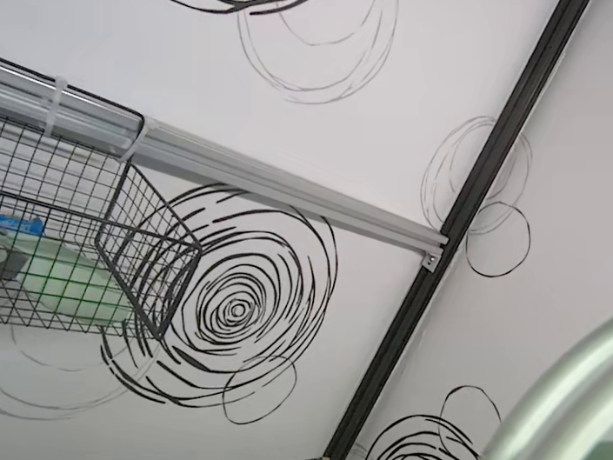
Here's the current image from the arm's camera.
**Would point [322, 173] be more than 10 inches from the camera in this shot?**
yep

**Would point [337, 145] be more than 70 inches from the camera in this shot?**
nope

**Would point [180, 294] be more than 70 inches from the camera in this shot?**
nope

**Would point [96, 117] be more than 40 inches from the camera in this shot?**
nope

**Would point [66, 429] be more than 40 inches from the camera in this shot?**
nope

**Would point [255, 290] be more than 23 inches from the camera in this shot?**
yep

